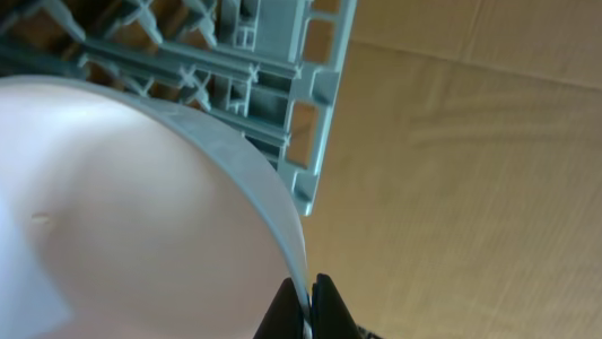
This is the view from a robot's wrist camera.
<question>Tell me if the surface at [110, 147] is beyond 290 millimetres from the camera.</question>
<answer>no</answer>
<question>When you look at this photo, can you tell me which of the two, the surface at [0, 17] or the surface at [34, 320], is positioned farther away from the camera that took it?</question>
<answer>the surface at [0, 17]</answer>
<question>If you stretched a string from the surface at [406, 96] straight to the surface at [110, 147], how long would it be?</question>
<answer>about 378 millimetres</answer>
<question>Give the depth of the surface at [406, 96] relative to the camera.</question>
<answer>about 443 millimetres</answer>
